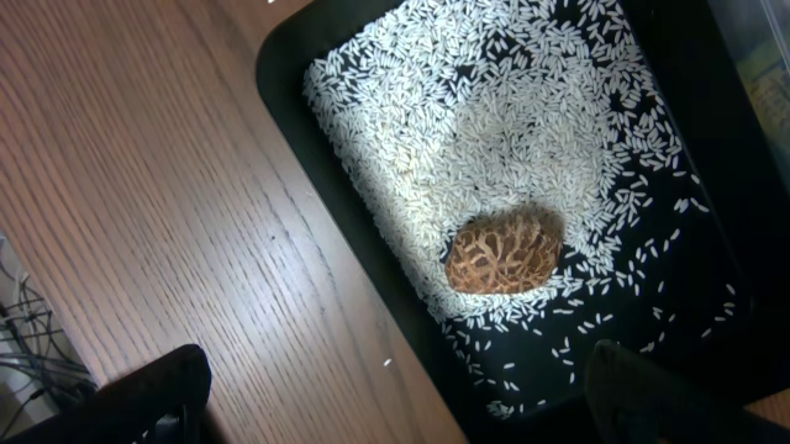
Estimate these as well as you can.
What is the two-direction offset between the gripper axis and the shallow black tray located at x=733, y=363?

right: 19.1 centimeters, down: 9.8 centimeters

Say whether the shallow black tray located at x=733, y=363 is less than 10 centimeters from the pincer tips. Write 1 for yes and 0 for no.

0

